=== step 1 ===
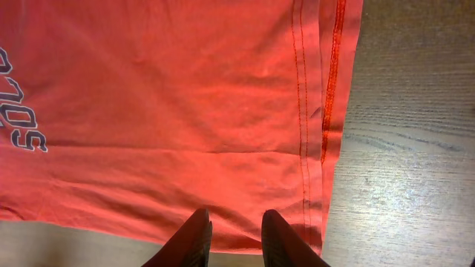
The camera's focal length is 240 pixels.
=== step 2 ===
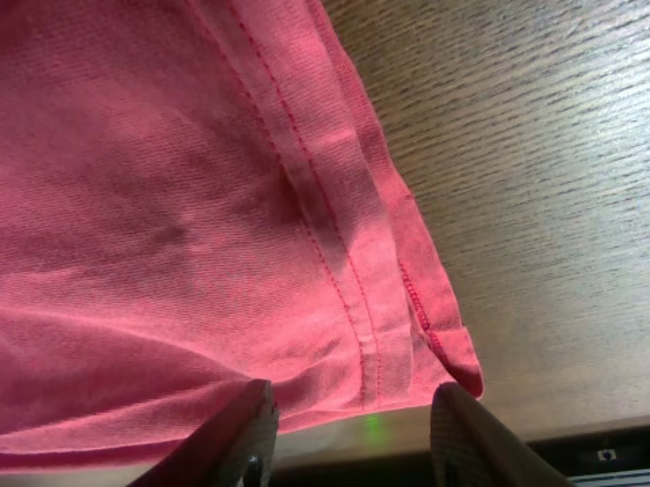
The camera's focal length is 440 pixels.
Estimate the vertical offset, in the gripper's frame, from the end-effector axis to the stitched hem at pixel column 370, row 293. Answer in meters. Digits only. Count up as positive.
0.006
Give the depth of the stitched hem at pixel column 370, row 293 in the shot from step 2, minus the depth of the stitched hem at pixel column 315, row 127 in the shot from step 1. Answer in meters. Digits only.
-0.096
